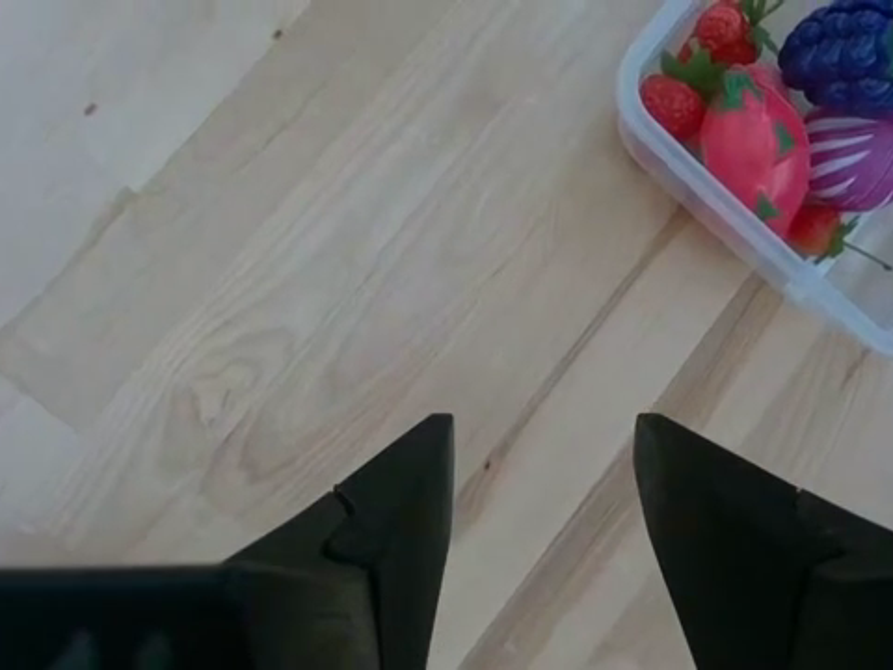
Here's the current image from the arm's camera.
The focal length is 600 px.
**In which direction and by how much should the end effector translate sideways to align with the magenta striped ball? Reply in plain English.**
The TCP must translate sideways to align with the magenta striped ball, by 14.4 cm right.

**Ignoring left-right and up-down, how far ahead of the fingers along the tool axis is the magenta striped ball? Reply in plain English.**
The approach depth from the fingertips to the magenta striped ball is about 16.4 cm.

**Based on the wrist camera, what up or down move of the end effector aligns it with the magenta striped ball? Reply in plain English.**
In the tool frame, the up-or-down offset from the tool line to the magenta striped ball is 4.2 cm up.

